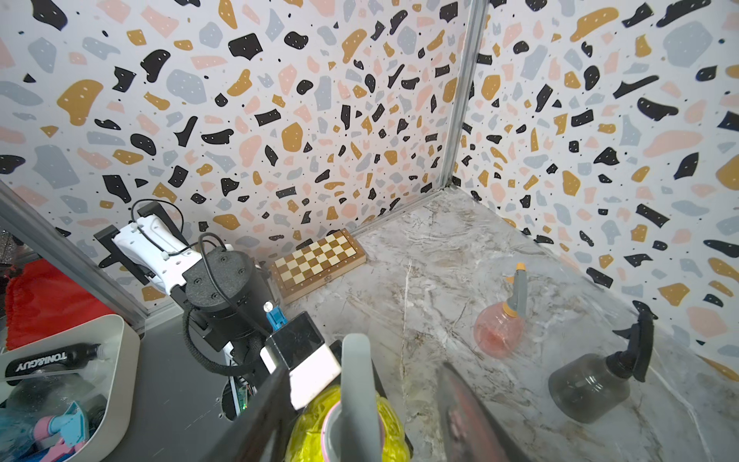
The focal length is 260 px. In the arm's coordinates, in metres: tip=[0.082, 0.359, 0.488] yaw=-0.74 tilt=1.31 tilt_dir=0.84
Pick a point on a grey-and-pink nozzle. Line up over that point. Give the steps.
Grey-and-pink nozzle: pixel (356, 384)
Going straight down, the gripper lands at: (367, 390)
Offset right in the image ≈ -0.005 m
Offset up in the image ≈ 0.002 m
Image right, in the arm's axes = (cos(yaw), sin(yaw)) = (cos(-0.74), sin(-0.74)) = (0.738, -0.674)
Image up, in the arm's axes = (-sin(yaw), cos(yaw)) = (0.674, 0.738)
Move = offset right × image right + offset up × image up = -0.005 × (0.738, -0.674) + 0.002 × (0.674, 0.738) = (-0.002, 0.005) m
Target = tip + move = (0.082, 0.359) + (-0.002, 0.005) = (0.080, 0.364) m
Distance to move = √((-0.002)² + 0.005²) = 0.005 m
Lined up already (within 0.02 m)? 0.005 < 0.02, so yes
